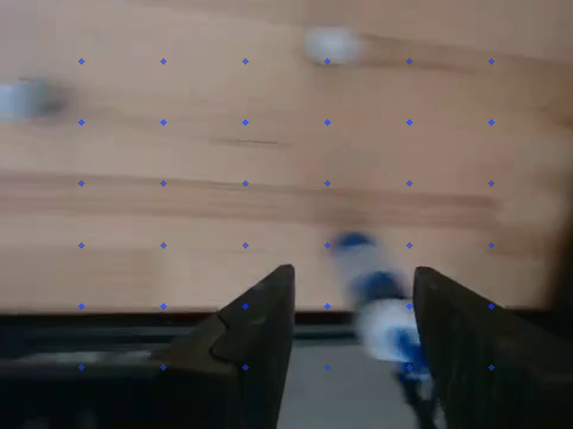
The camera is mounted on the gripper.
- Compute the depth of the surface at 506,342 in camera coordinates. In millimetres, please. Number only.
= 64
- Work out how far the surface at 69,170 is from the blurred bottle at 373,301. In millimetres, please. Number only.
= 190
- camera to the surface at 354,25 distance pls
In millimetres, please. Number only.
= 223
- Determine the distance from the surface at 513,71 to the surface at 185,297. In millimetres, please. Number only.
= 269
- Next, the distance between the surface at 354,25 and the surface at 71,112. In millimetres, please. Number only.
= 168
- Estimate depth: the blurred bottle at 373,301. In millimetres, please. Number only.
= 211
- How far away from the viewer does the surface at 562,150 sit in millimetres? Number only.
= 268
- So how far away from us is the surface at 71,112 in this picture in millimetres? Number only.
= 223
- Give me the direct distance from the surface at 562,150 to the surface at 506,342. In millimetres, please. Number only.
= 273
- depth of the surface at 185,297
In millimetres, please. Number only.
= 272
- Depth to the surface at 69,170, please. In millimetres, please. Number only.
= 235
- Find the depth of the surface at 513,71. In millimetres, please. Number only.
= 243
